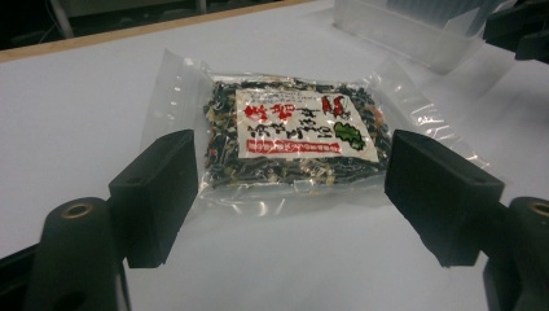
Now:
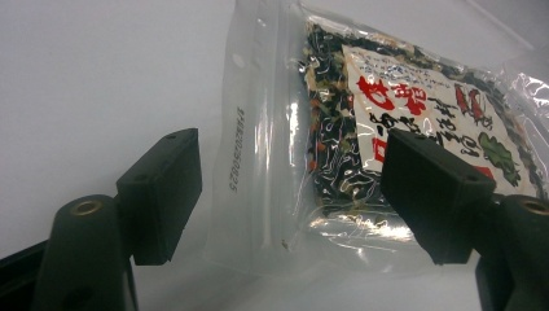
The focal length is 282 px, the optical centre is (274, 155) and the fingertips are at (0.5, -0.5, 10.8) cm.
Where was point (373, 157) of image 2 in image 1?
[245, 150]
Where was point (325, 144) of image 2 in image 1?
[215, 149]
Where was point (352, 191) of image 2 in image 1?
[231, 171]
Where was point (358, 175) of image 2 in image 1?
[235, 162]
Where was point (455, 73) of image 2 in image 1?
[328, 88]
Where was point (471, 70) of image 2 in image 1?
[345, 83]
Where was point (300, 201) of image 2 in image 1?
[202, 184]
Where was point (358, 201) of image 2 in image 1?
[234, 177]
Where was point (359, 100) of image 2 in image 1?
[241, 120]
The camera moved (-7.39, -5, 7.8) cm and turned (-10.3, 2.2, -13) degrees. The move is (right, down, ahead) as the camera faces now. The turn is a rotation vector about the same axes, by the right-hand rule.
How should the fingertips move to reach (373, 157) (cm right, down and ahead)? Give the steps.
In image 1: (245, 150)
Lens distortion: small
With the camera's turn undone = (245, 150) rotated by (10.3, -2.2, 13) degrees = (241, 91)
Shift in x = 241 - 373 = -132 px
Pixels from centre = 241 - 274 = -33 px
Depth = (focal length * move right - pixels from centre * move ahead) / shift = (282 * (-7.39) - (-33) * 7.8) / (-132) = (-2083.98 - (-257.4)) / (-132) = -1826.58 / (-132) = 13.8 cm
Right of the camera = (x - centre x) * depth / focal length = (373 - 274) * 13.8 / 282 = 4.8 cm
Down from the camera = (y - centre y) * depth / focal length = (157 - 155) * 13.8 / 282 = 0.1 cm
Offset = (right, down, depth) - fingertips = (4.8, 0.1, 13.8) - (0.5, -0.5, 10.8) = (4.3, 0.6, 3.0) cm
Between the fingers? no
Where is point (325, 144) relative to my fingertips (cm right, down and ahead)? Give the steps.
In image 1: (215, 149)
Lens distortion: small
With the camera's turn undone = (215, 149) rotated by (10.3, -2.2, 13) degrees = (211, 83)
Shift in x = 211 - 325 = -114 px
Pixels from centre = 211 - 274 = -63 px
Depth = (focal length * move right - pixels from centre * move ahead) / shift = (282 * (-7.39) - (-63) * 7.8) / (-114) = (-2083.98 - (-491.4)) / (-114) = -1592.58 / (-114) = 14.0 cm
Right of the camera = (x - centre x) * depth / focal length = (325 - 274) * 14.0 / 282 = 2.5 cm
Down from the camera = (y - centre y) * depth / focal length = (144 - 155) * 14.0 / 282 = -0.5 cm
Offset = (right, down, depth) - fingertips = (2.5, -0.5, 14.0) - (0.5, -0.5, 10.8) = (2.0, 0.0, 3.2) cm
Between the fingers? no
